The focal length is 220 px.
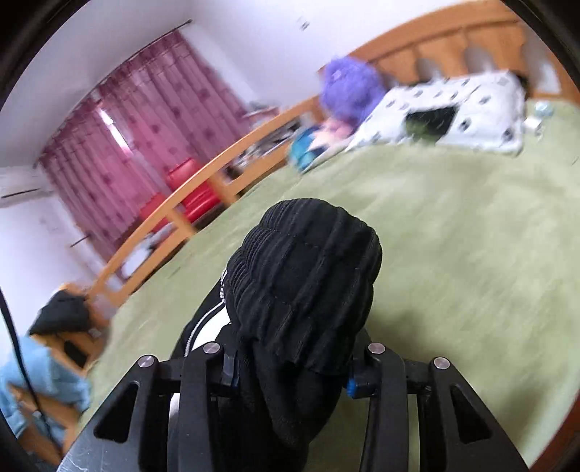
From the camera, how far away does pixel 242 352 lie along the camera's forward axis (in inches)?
3.11

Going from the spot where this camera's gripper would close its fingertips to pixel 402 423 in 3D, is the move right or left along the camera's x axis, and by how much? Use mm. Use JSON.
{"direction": "right", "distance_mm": 28}

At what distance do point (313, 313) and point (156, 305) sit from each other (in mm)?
828

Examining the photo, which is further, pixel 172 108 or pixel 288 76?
pixel 172 108

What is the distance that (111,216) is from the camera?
188.1 centimetres

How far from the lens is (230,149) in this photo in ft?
3.180

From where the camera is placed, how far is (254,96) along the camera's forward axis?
210.6 cm

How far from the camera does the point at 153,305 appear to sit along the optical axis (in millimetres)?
729

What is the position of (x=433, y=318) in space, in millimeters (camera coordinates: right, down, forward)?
(138, 70, 184)

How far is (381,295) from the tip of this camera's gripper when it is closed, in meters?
0.157

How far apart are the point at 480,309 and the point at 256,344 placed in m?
0.207

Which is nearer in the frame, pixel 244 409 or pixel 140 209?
pixel 244 409

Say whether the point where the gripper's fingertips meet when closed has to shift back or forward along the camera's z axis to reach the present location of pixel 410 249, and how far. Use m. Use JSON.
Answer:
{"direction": "forward", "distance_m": 0.140}

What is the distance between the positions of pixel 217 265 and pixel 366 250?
59.6 cm

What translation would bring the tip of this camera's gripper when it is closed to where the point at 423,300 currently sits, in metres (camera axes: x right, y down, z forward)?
(0.137, 0.020, 0.077)

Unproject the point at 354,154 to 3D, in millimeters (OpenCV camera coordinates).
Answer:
(205, -315, 700)

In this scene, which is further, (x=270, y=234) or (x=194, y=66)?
(x=194, y=66)

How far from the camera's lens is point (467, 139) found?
33.9 centimetres

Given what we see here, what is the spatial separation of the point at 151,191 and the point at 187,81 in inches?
51.21

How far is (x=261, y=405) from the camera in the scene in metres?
0.070

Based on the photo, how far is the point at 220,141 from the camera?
7.051 feet

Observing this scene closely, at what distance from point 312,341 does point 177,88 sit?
274.8 cm

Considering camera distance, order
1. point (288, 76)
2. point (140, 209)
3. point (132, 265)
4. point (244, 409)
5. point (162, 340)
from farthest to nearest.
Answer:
point (140, 209)
point (132, 265)
point (288, 76)
point (162, 340)
point (244, 409)

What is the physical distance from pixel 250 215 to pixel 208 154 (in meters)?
1.785

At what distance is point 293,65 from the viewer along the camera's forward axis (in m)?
1.237

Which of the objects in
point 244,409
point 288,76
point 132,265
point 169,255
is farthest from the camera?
point 132,265

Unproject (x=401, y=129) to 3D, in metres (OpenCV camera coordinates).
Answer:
(0.320, -0.349, 0.544)
